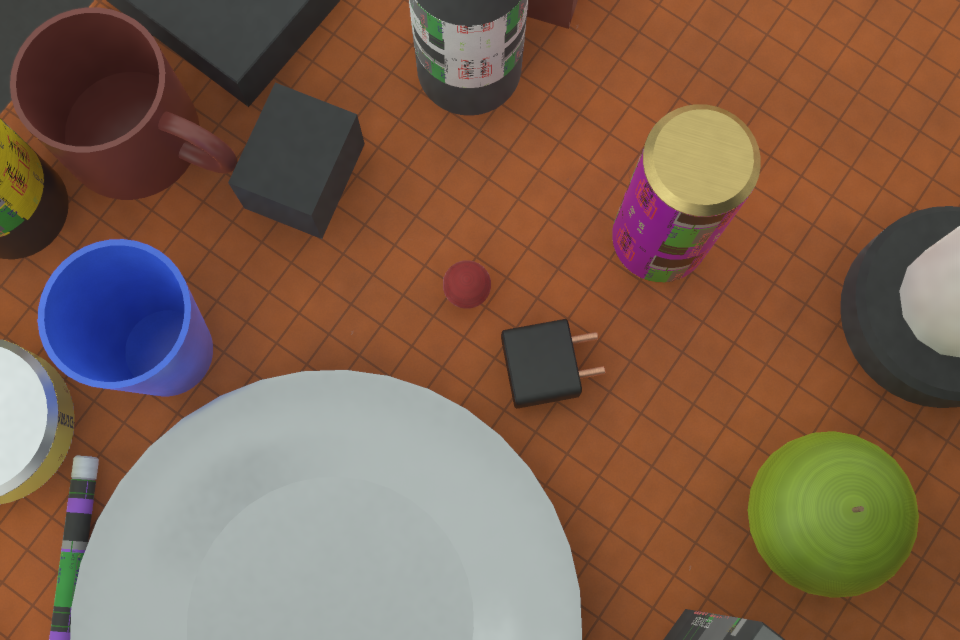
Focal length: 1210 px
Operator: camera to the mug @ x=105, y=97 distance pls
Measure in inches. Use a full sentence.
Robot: The mug @ x=105, y=97 is at a depth of 27.0 inches.
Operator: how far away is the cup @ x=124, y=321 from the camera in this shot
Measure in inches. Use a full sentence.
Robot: Seen from the camera, the cup @ x=124, y=321 lies at a depth of 25.4 inches.
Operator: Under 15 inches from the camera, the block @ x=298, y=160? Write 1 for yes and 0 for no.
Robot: 0
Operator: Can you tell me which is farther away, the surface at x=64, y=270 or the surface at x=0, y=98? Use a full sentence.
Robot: From the camera's viewpoint, the farther of the surface at x=64, y=270 and the surface at x=0, y=98 is the surface at x=0, y=98.
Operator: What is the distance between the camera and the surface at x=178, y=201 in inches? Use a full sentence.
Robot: The range from the camera to the surface at x=178, y=201 is 26.6 inches.
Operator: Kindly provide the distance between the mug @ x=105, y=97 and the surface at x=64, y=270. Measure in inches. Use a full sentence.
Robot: The distance from the mug @ x=105, y=97 to the surface at x=64, y=270 is 6.2 inches.
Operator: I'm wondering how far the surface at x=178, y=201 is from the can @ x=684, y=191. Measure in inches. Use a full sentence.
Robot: A straight line from the can @ x=684, y=191 to the surface at x=178, y=201 would be 11.6 inches long.
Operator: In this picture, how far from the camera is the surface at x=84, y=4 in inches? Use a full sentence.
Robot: The picture puts the surface at x=84, y=4 at a depth of 66.4 inches.
